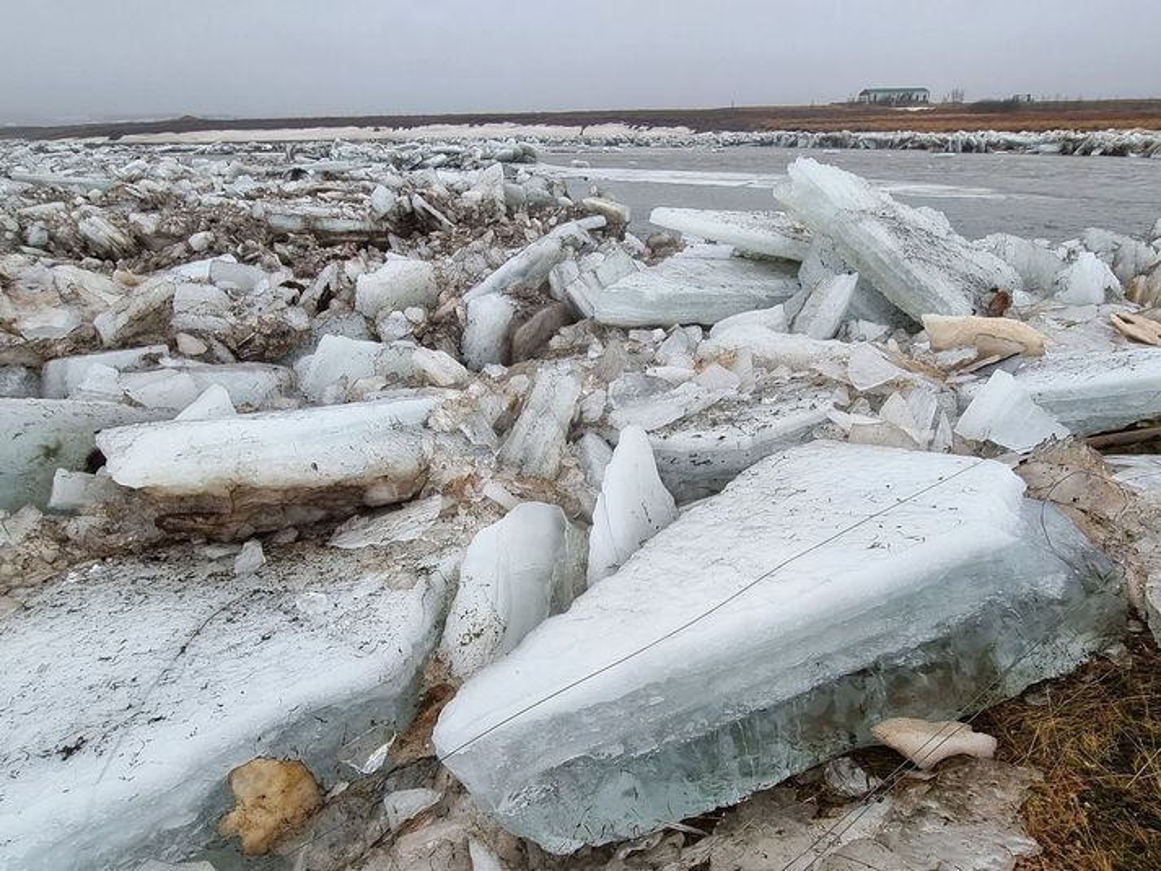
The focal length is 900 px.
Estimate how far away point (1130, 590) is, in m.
2.709
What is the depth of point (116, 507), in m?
3.487
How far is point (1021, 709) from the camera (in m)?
2.449
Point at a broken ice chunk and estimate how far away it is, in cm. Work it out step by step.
Position in the image: (777, 639)
Endpoints: (450, 765), (1070, 526)
Size in the image = √((1070 - 450)² + (765 - 526)²) = 664 px
Real size ≈ 185.0 cm
Distance from the camera = focal length · real size / size in the image = 900 · 185.0 / 664 = 250.8 cm
